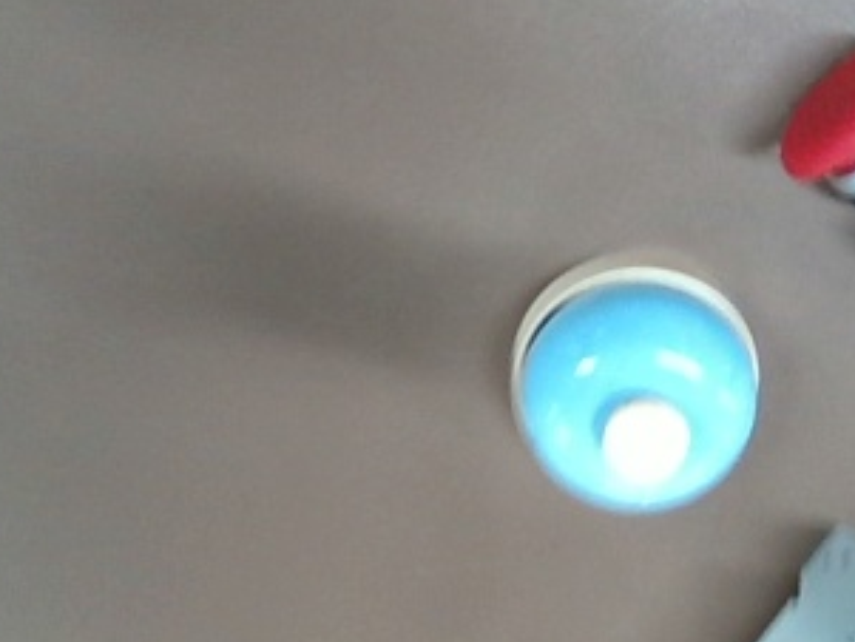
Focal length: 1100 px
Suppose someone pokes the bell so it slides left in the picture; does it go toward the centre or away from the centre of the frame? toward the centre
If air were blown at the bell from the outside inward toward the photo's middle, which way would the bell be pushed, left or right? left
